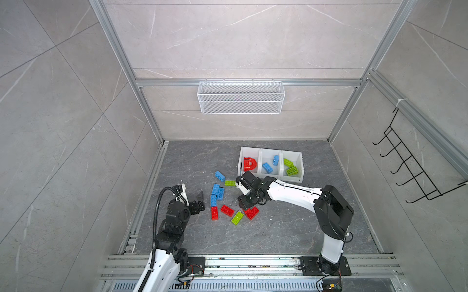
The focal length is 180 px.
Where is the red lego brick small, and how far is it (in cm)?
(228, 211), 89.1 cm
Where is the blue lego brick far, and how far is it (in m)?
(221, 177), 1.011 m
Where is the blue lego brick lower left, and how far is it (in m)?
(213, 197), 0.939 m
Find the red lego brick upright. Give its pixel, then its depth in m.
(214, 211), 0.894 m
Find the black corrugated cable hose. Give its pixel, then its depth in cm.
(170, 188), 62.3 cm
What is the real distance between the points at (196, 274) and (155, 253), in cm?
26.3
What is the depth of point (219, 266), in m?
0.765
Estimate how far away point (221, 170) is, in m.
1.070
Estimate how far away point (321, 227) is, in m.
0.519
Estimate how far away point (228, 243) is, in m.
0.814
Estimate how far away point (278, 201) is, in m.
0.945
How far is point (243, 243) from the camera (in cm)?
81.3
